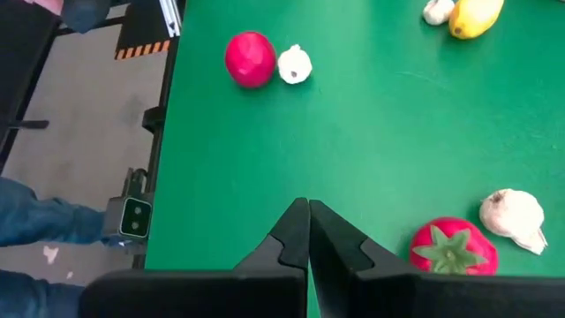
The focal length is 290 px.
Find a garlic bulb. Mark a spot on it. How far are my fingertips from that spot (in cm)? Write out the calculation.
Where the fingertips would meet: pixel (310, 209), depth ≈ 10.9 cm
Garlic bulb: pixel (514, 216), depth ≈ 24.2 cm
Ahead = object depth - fingertip depth = 24.2 - 10.9 = 13.3 cm
Right of the fingertips ≈ 18.7 cm
Down from the fingertips ≈ 2.9 cm
Straight-line distance = √(ahead² + right² + down²) = √(13.3² + 18.7² + 2.9²) = 23.1 cm
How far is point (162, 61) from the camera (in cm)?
167.9
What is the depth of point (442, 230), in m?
0.235
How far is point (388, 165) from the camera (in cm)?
32.3
